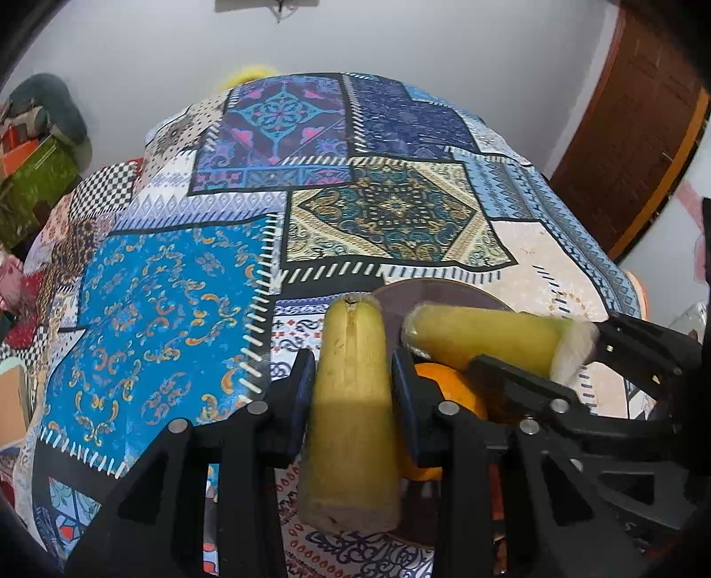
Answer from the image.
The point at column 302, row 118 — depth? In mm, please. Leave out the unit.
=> 325
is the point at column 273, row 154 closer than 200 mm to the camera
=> nope
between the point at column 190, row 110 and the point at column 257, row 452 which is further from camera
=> point at column 190, row 110
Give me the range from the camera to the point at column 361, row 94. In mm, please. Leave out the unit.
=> 383
